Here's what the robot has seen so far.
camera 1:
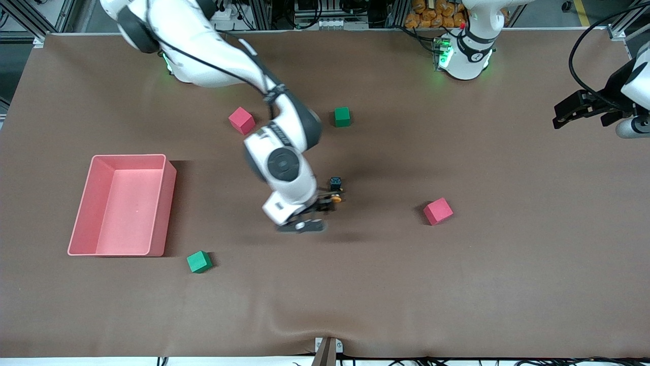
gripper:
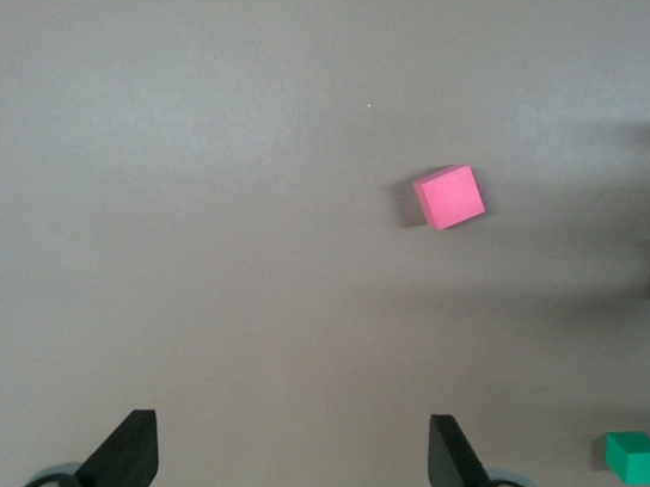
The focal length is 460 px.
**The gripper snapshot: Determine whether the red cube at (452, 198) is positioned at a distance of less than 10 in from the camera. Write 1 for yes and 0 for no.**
0

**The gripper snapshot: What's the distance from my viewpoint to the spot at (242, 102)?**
around 23.3 in

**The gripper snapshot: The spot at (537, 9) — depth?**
around 22.3 in

